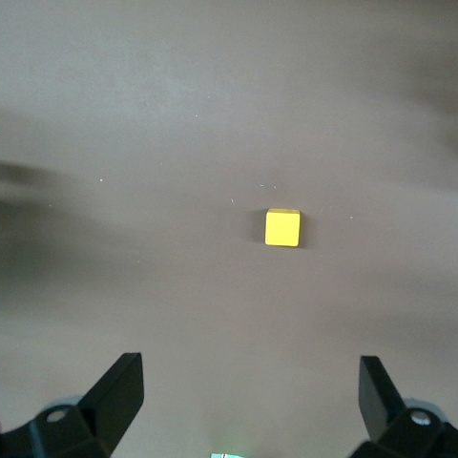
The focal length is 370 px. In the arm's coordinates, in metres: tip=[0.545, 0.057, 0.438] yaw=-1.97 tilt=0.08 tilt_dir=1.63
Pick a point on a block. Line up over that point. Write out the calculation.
Block: pixel (282, 226)
Spot straight below the gripper: (288, 230)
Error right in the picture: about -0.008 m
Error up in the picture: about 0.006 m
Picture right, in the arm's axes = (cos(yaw), sin(yaw)) = (cos(-1.97), sin(-1.97)) = (-0.389, -0.921)
Picture up, in the arm's axes = (-sin(yaw), cos(yaw)) = (0.921, -0.389)
Move = error right * picture right + error up * picture up = -0.008 * (-0.389, -0.921) + 0.006 * (0.921, -0.389) = (0.009, 0.005) m
New position = tip + move = (0.545, 0.057) + (0.009, 0.005) = (0.554, 0.062) m
Distance to move = sqrt(0.009^2 + 0.005^2) = 0.010 m
Lined up before the move (within 0.02 m)? 0.010 < 0.02, so yes
